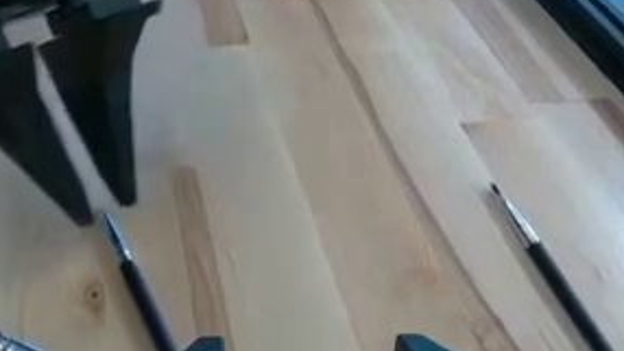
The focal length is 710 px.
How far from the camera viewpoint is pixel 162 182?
309mm

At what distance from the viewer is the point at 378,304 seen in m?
0.269

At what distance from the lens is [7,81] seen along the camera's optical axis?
23.4 centimetres

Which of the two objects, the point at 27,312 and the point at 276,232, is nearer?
the point at 27,312

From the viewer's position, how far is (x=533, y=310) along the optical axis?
27.4cm

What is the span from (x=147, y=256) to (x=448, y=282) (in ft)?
0.390

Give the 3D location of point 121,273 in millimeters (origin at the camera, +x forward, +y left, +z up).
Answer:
(267, 74, -38)

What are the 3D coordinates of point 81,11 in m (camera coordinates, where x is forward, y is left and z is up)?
(0.260, 0.084, 0.059)

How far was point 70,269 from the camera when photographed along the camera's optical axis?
26.7 cm

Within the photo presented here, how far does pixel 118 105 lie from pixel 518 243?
0.171m

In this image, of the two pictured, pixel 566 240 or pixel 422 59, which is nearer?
pixel 566 240

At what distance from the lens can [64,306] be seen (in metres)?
0.253

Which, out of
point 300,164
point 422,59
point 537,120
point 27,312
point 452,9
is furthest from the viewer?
point 452,9

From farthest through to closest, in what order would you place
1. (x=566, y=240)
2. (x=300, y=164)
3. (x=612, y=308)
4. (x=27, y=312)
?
(x=300, y=164), (x=566, y=240), (x=612, y=308), (x=27, y=312)

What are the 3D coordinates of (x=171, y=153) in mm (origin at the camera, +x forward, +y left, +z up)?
(324, 65, 10)

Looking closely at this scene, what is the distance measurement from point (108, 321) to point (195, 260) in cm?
4.3

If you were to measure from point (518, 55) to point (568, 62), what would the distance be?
27 millimetres

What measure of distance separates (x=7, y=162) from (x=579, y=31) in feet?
1.048

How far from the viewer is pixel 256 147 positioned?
0.332m

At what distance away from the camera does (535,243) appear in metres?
0.295

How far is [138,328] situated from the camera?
0.819ft

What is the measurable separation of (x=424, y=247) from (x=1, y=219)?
0.573 ft

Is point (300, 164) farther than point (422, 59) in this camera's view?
No
